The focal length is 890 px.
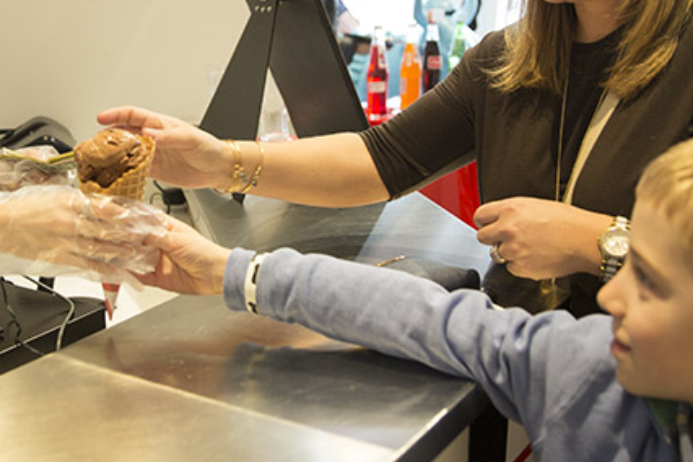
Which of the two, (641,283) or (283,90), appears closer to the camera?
(641,283)

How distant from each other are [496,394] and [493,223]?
14.2 inches

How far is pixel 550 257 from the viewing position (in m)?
1.39

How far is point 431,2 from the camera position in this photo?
482 cm

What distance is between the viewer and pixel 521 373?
3.67 ft

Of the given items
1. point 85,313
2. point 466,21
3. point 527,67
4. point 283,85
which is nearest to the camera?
point 85,313

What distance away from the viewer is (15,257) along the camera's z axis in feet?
4.06

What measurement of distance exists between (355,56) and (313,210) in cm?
255

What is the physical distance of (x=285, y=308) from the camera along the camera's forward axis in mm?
1210

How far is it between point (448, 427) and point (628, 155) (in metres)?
0.60

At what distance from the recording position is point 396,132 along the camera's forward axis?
5.99ft

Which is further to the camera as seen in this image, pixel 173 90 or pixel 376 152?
pixel 173 90

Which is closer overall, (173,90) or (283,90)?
(283,90)

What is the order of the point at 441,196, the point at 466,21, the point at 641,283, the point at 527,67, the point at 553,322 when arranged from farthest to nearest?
the point at 466,21 > the point at 441,196 > the point at 527,67 > the point at 553,322 > the point at 641,283

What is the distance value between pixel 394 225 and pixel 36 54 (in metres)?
2.16

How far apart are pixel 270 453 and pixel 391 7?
5680 mm

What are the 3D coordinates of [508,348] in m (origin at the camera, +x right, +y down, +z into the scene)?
(0.19, 0.14, 1.13)

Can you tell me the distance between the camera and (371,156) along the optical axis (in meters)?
1.83

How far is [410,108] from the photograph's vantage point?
1.83 meters

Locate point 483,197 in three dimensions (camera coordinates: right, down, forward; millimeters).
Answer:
(257, -66, 1725)

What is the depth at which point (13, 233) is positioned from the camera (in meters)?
1.23

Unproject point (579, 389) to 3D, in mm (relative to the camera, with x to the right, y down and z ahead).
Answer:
(260, 176, 1057)

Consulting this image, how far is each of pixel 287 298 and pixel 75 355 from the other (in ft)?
1.00
